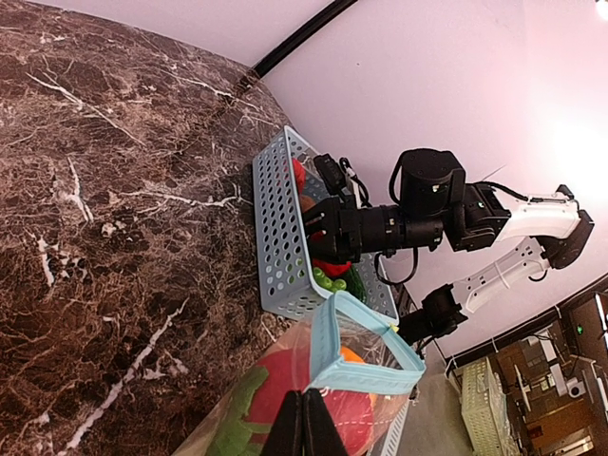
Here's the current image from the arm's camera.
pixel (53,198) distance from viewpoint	0.22 m
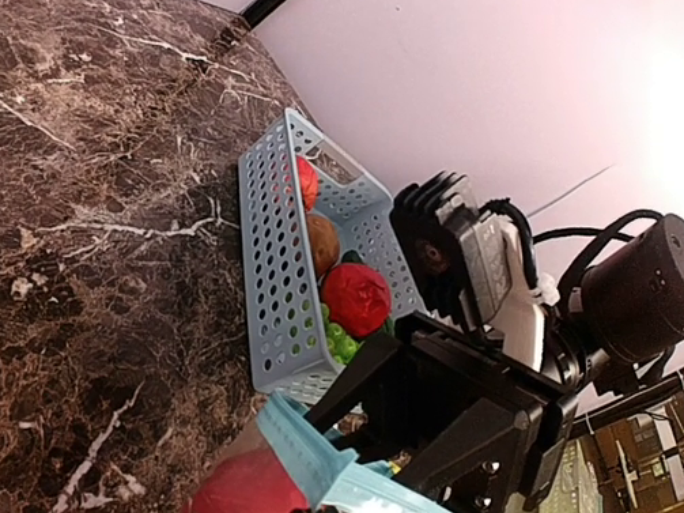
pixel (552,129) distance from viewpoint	0.71 m
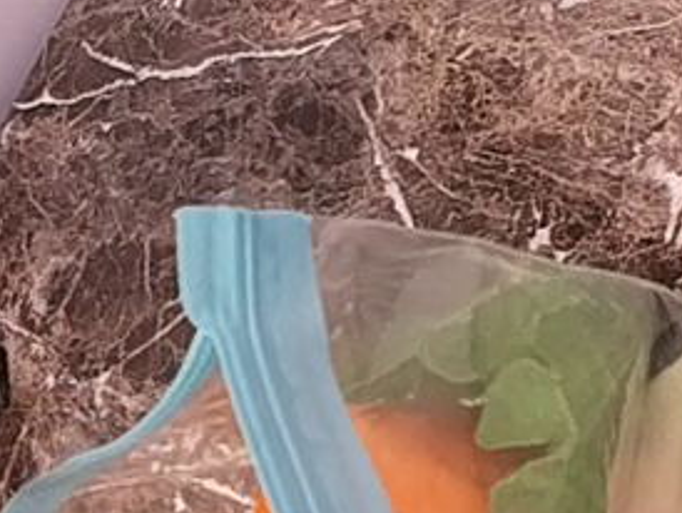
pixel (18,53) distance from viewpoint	0.63 m
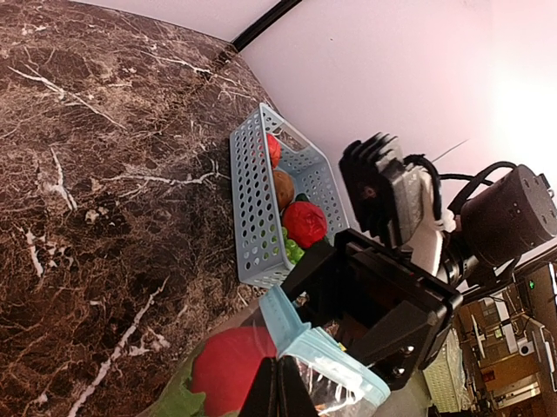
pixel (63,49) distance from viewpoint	0.29 m
